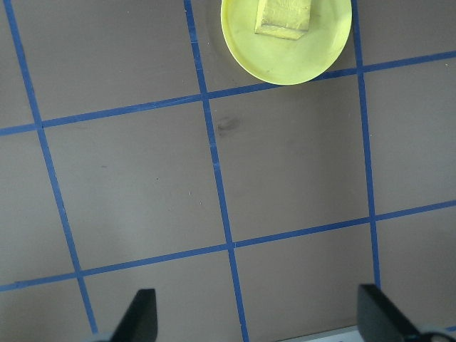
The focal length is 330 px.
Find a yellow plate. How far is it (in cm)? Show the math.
Position in the image: (278, 60)
Edges: (226, 42), (345, 42)
Size in pixels = 345 - 226 = 119 px
Real size ≈ 17.2 cm
Distance from the camera = focal length · real size / size in pixels = 330 · 17.2 / 119 = 47.7 cm
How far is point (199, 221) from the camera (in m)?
0.52
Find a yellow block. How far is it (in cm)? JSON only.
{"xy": [281, 18], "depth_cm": 41.8}
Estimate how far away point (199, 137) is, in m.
0.50
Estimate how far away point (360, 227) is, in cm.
54.6
